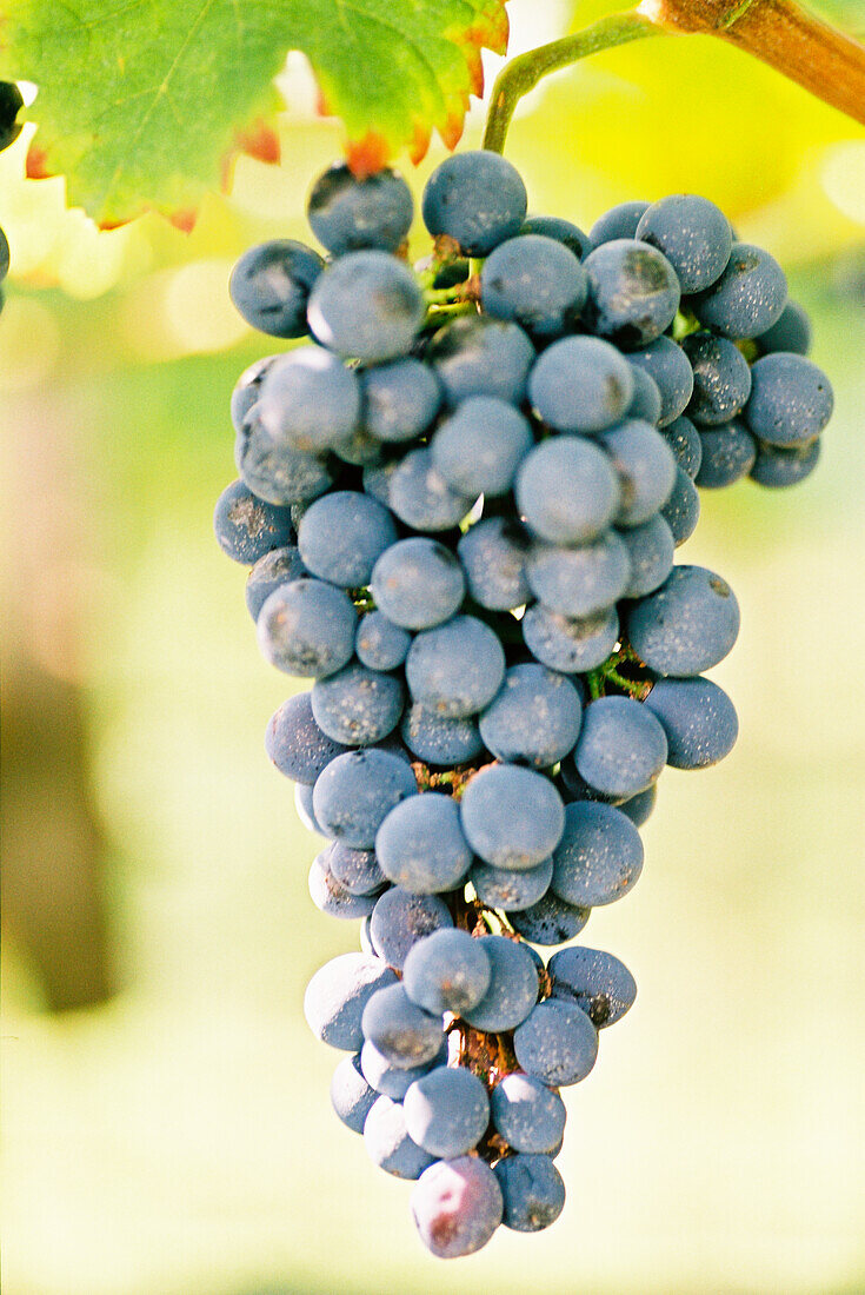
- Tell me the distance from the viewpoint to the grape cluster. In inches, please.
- It's 8.1in away.
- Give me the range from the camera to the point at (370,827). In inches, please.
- Somewhere near 8.0in.
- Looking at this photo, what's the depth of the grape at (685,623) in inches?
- 8.0in from the camera.
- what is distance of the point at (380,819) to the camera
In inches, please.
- 8.0in.
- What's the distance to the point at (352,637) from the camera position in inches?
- Close to 7.9in.
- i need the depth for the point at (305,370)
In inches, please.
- Looks like 7.1in.
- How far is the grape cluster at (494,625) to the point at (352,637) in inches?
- ~0.8in
